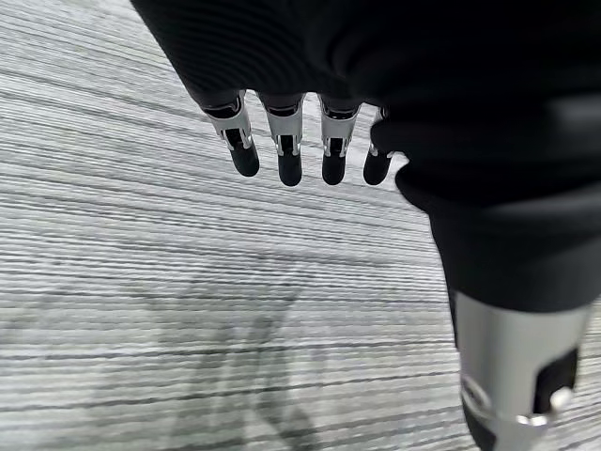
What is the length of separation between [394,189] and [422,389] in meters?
0.257

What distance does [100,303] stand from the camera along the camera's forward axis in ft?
0.676

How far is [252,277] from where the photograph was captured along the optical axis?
0.847ft

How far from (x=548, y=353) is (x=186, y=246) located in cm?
24.8

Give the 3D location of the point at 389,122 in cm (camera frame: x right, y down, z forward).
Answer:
(1.8, -2.6, 6.3)

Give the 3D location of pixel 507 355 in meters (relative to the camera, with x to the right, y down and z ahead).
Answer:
(0.044, 0.025, 0.065)

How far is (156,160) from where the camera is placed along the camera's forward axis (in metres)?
0.298

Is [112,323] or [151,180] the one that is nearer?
[112,323]

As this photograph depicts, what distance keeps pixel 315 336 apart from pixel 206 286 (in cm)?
9.9

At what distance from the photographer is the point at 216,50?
0.076 m

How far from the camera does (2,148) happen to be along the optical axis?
9.75 inches

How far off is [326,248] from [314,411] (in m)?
0.150

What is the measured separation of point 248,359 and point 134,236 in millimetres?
137

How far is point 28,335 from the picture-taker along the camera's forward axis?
0.594ft

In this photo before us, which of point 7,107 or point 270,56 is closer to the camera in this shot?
point 270,56

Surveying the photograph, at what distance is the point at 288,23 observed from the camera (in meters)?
0.066

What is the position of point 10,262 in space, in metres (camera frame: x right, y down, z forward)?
(-0.204, 0.014, 0.201)

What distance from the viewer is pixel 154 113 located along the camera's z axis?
0.335 meters

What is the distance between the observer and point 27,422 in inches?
6.21

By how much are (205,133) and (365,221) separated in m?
0.216

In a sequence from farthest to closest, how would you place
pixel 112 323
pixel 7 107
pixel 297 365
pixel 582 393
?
pixel 582 393 > pixel 7 107 > pixel 297 365 > pixel 112 323

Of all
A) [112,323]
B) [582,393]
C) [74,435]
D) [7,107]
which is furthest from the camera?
[582,393]

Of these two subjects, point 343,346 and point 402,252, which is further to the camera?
point 402,252
